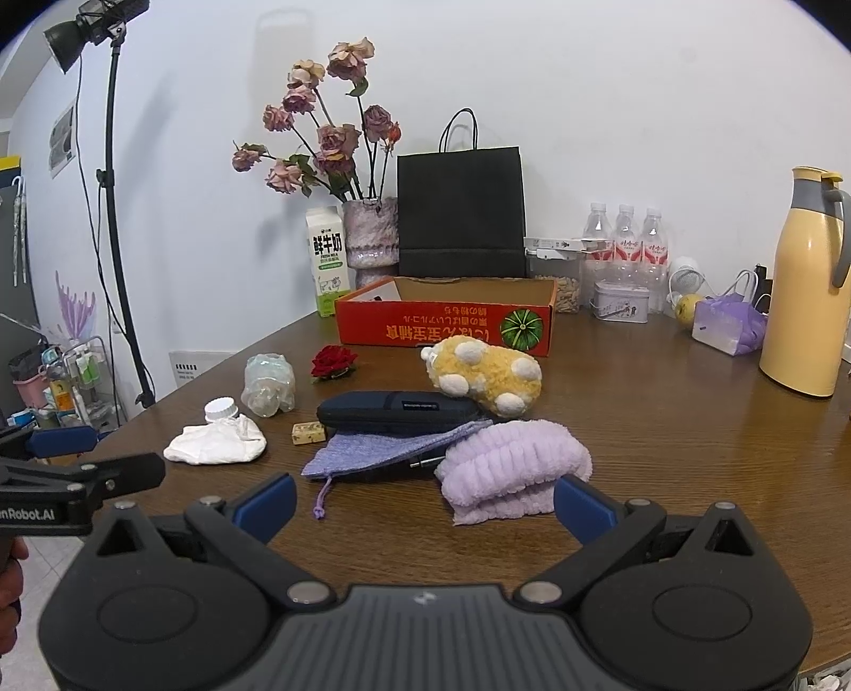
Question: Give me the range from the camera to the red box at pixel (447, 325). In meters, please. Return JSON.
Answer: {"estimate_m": 0.553}

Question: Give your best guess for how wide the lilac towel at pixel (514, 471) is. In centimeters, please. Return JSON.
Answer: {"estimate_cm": 6.5}

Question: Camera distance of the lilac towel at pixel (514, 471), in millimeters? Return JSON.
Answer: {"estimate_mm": 235}

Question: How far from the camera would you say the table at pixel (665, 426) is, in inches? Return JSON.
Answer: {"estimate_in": 13.4}

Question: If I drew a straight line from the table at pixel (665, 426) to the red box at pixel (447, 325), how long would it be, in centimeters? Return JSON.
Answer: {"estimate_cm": 32.2}

